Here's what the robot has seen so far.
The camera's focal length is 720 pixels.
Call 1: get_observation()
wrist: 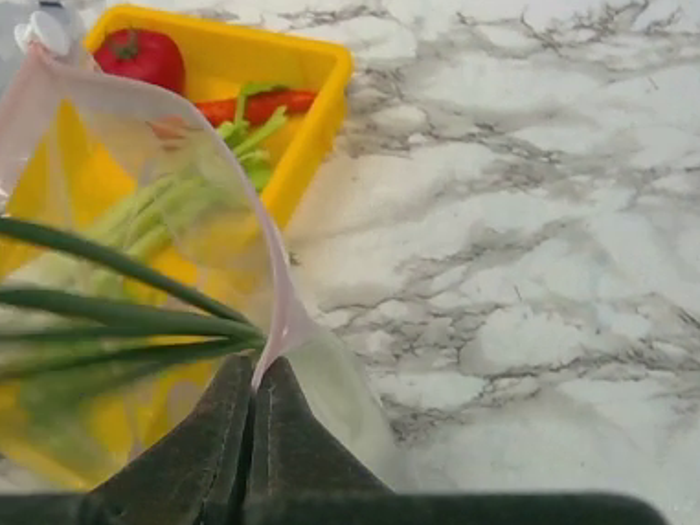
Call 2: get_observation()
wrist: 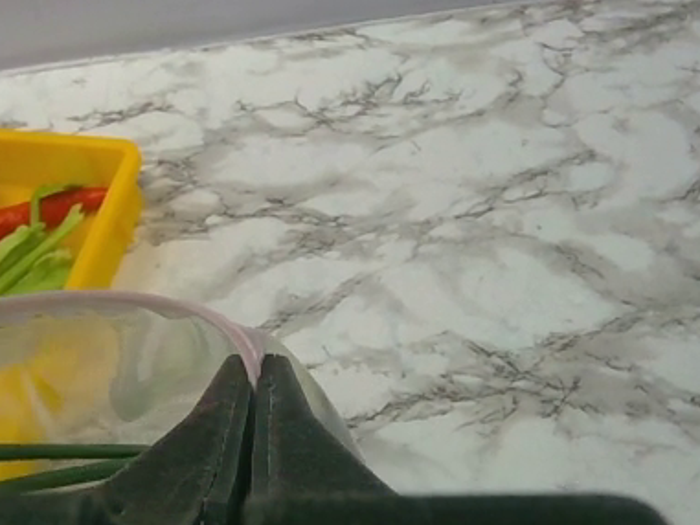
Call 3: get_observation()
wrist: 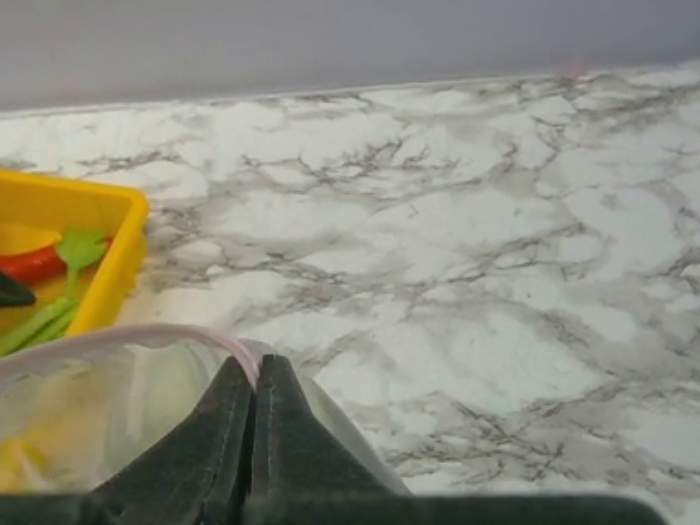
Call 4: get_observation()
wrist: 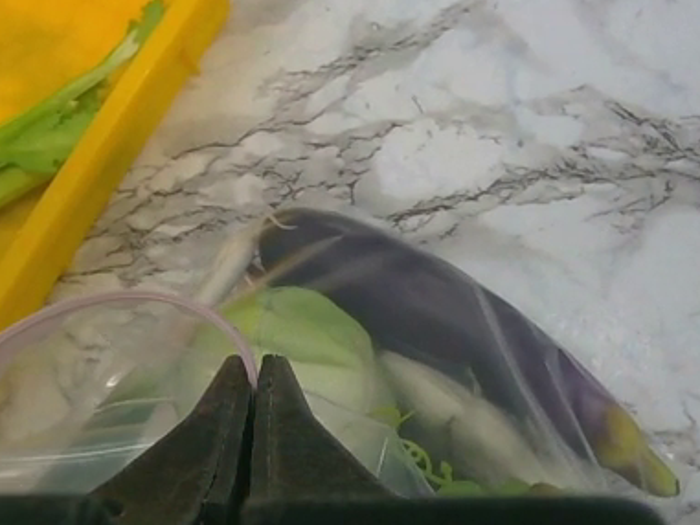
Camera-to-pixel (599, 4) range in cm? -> 39.6 centimetres
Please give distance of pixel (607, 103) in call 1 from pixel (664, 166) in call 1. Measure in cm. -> 6.7 centimetres
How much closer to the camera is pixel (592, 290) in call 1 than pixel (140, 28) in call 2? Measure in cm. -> 19.9 centimetres
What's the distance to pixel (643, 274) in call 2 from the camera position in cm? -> 52.9 centimetres
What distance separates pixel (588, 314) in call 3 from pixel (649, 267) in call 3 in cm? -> 7.0 centimetres
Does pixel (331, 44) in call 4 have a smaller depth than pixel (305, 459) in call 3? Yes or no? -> no
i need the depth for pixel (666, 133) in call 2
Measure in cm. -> 59.7 centimetres
